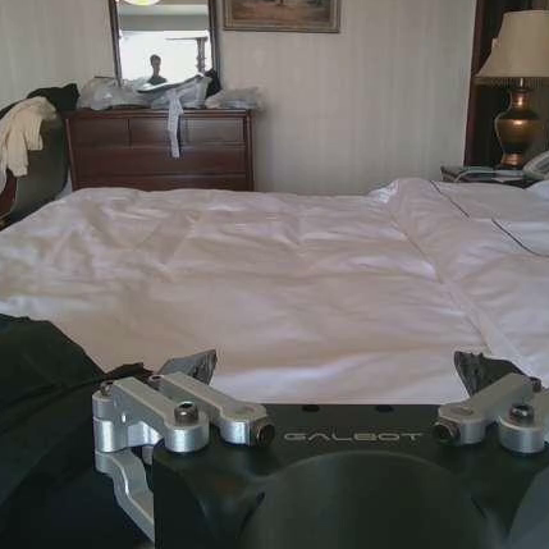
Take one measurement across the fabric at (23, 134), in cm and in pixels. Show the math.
Actual size ≈ 27.3 cm
Endpoints: (0, 121), (41, 145)
Apparent size = sqrt((41 - 0)^2 + (145 - 121)^2) = 48 px
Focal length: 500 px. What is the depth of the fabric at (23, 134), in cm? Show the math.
Depth = focal length * actual size / apparent size = 500 * 27.3 / 48 = 284.4 cm
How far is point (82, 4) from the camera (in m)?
3.372
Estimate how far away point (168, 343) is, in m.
0.715
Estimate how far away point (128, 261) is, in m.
1.034
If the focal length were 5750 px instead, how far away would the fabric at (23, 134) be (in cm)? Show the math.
Depth = focal length * actual size / apparent size = 5750 * 27.3 / 48 = 3270.3 cm
